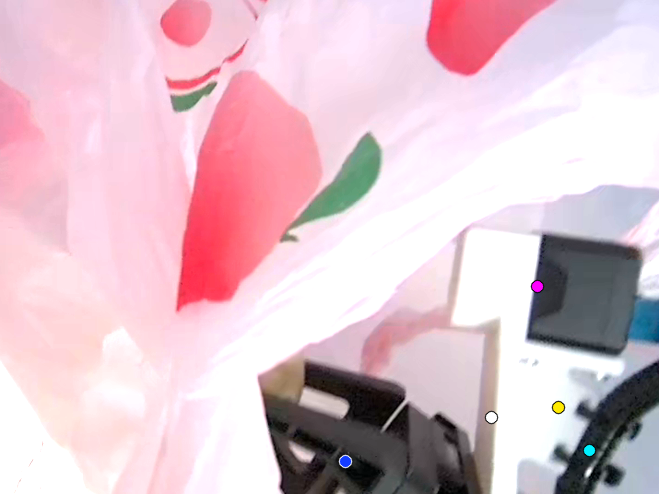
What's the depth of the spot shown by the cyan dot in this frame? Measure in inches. 8.7 inches
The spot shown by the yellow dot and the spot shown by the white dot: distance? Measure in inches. 1.0 inches
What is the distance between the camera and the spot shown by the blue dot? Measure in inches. 7.8 inches
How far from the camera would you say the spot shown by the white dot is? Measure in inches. 8.1 inches
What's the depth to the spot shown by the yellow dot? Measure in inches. 8.6 inches
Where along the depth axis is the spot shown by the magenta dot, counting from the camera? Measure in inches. 8.1 inches
